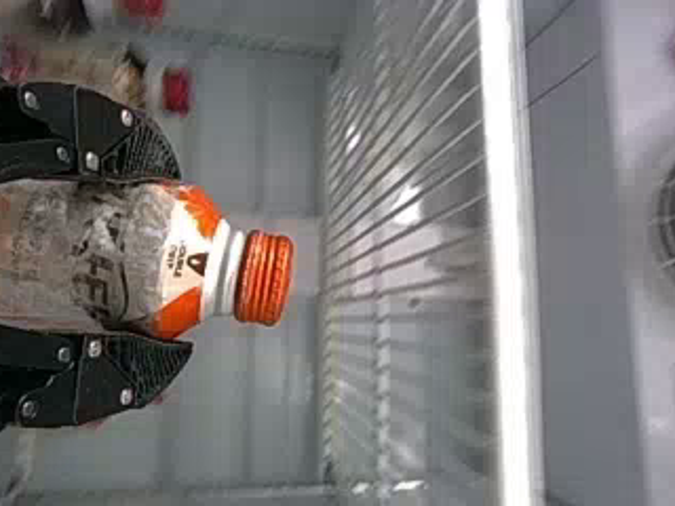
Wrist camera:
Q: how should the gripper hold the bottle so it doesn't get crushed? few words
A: Gently but firmly, around the body
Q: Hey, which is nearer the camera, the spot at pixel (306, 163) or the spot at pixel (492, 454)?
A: The spot at pixel (492, 454).
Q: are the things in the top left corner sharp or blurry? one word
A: Blurry
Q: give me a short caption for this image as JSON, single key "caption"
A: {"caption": "Black gripper holding a bottle next to a wire rack"}
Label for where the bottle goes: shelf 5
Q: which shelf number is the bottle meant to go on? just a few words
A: Shelf 5
